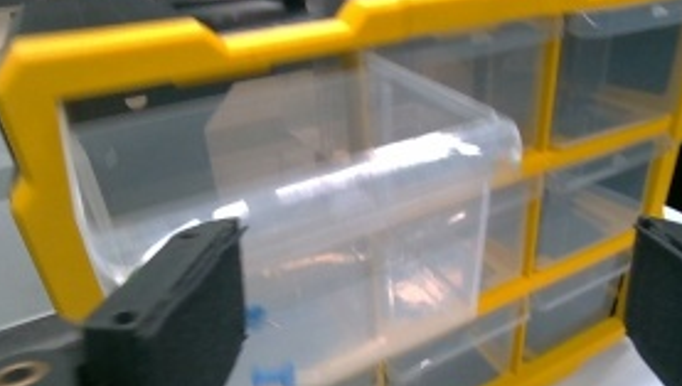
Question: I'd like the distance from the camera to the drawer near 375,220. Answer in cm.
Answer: 14.4

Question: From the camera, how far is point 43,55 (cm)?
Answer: 18.0

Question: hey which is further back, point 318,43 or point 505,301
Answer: point 505,301

